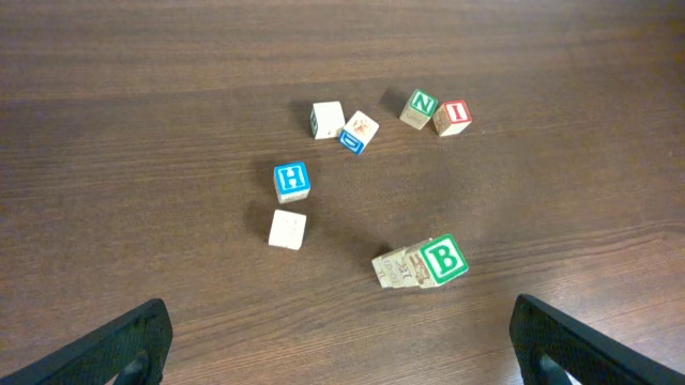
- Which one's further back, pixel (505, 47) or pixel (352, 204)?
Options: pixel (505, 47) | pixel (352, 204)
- pixel (505, 47)
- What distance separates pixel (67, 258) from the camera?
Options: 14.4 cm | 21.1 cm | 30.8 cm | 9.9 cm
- 30.8 cm
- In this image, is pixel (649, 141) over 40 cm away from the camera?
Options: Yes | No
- Yes
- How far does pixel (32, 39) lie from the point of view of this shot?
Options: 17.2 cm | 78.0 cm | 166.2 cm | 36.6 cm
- 36.6 cm
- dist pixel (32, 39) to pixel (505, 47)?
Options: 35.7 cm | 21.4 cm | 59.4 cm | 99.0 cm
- 59.4 cm
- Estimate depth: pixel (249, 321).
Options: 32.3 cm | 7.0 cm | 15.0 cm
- 32.3 cm
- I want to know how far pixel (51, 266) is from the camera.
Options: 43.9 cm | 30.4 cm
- 30.4 cm
